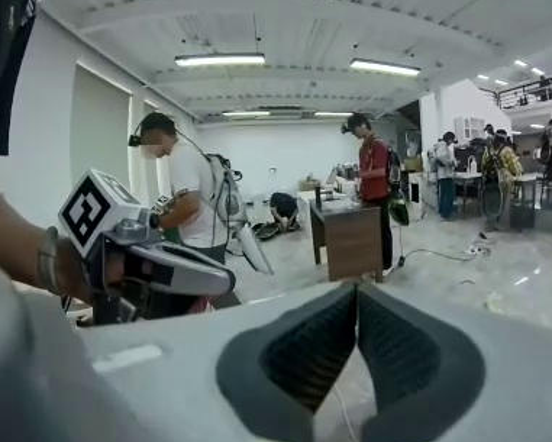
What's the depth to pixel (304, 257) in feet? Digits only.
9.4
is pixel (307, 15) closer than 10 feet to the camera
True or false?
true
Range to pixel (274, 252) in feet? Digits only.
10.4
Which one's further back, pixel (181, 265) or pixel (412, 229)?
pixel (412, 229)
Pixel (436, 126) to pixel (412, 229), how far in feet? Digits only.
8.2
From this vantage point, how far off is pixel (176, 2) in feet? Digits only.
5.2
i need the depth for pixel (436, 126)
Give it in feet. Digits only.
11.3
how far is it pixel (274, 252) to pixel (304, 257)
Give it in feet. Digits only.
1.6
